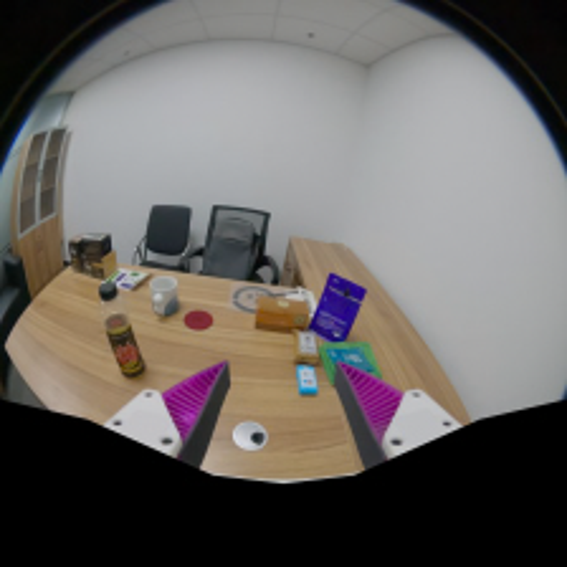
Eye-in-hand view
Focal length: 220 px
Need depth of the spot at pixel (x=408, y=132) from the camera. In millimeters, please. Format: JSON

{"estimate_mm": 890}

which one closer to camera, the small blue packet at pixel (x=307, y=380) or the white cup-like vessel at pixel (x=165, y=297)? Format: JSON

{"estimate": "small blue packet"}

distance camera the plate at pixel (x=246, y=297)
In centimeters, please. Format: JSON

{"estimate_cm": 78.4}

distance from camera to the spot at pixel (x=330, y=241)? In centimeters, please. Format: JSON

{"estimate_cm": 196.3}

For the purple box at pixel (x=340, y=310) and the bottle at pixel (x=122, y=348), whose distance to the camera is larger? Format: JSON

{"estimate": "purple box"}

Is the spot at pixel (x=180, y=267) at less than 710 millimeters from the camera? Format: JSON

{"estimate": false}

